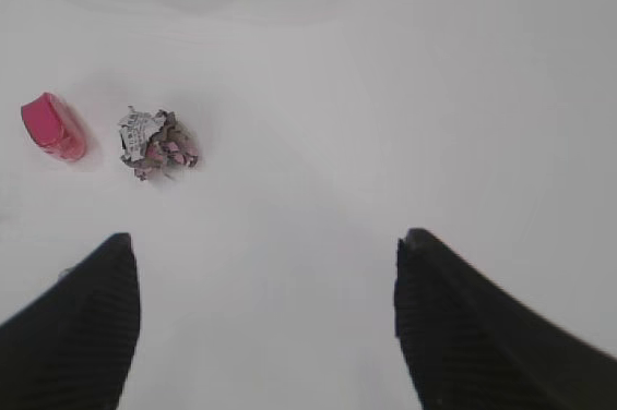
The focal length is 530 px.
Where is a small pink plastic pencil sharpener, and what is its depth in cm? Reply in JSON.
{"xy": [52, 127], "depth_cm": 29.6}
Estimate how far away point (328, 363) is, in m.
0.302
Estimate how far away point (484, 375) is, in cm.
7.7
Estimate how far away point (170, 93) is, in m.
0.337
